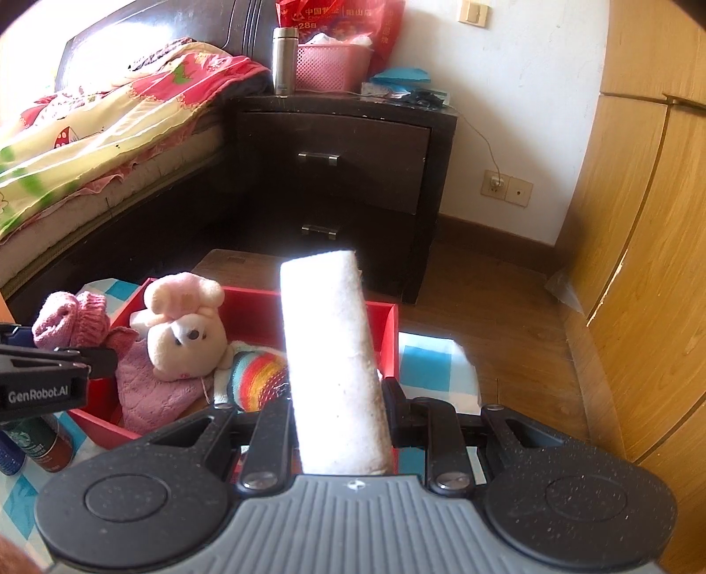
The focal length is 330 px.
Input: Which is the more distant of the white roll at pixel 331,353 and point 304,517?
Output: the white roll at pixel 331,353
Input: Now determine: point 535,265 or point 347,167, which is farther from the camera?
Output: point 535,265
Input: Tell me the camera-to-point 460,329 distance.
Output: 80.7 cm
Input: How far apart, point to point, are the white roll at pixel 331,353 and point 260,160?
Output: 76.9 cm
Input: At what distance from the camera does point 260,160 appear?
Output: 70.9 cm
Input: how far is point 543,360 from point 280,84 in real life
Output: 96.5 cm
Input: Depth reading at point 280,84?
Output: 66.4 cm
